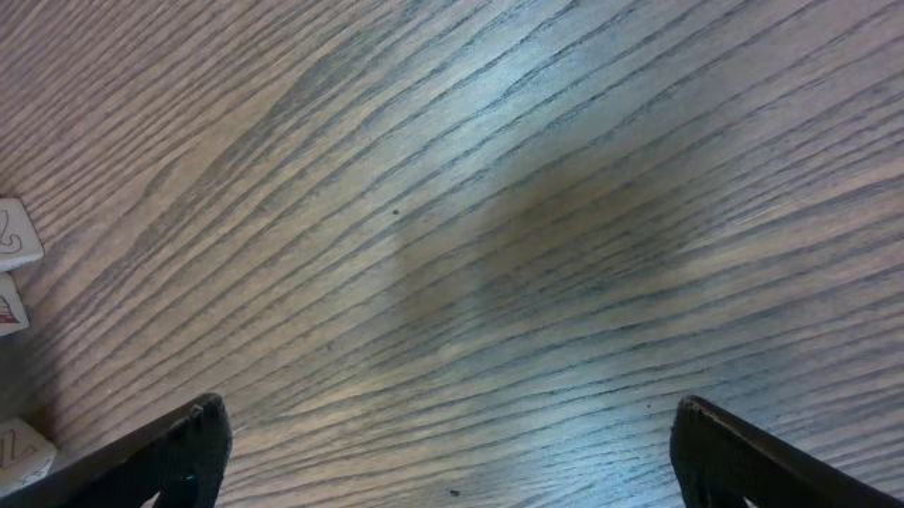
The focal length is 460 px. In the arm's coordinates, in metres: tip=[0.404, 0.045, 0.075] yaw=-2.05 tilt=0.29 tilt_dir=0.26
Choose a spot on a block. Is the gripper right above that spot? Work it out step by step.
Block: at (26, 244)
Going straight down, the gripper lands at: (491, 299)
Gap right in the picture: about -0.218 m
Gap up in the picture: about 0.011 m
Picture right, in the arm's axes = (cos(yaw), sin(yaw)) = (cos(-2.05), sin(-2.05)) = (-0.461, -0.887)
Picture up, in the arm's axes = (-sin(yaw), cos(yaw)) = (0.887, -0.461)
Move = gap right * picture right + gap up * picture up = -0.218 * (-0.461, -0.887) + 0.011 * (0.887, -0.461) = (0.110, 0.188) m
New position = tip + move = (0.404, 0.045) + (0.110, 0.188) = (0.514, 0.233) m
Length of the move = sqrt(0.110^2 + 0.188^2) = 0.218 m
Lined up (within 0.02 m)? 0.218 >= 0.02, so no
